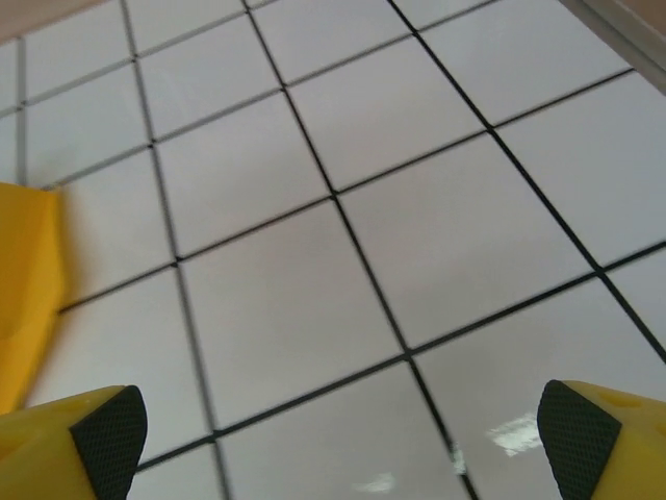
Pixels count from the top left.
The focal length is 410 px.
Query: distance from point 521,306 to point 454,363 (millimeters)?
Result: roughly 43 mm
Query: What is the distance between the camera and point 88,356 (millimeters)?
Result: roughly 224 mm
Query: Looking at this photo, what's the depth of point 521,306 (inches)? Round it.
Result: roughly 8 in
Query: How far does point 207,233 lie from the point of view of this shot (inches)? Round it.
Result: roughly 10 in
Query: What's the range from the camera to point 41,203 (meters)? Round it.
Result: roughly 0.27 m
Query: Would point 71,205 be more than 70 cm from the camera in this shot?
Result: nope
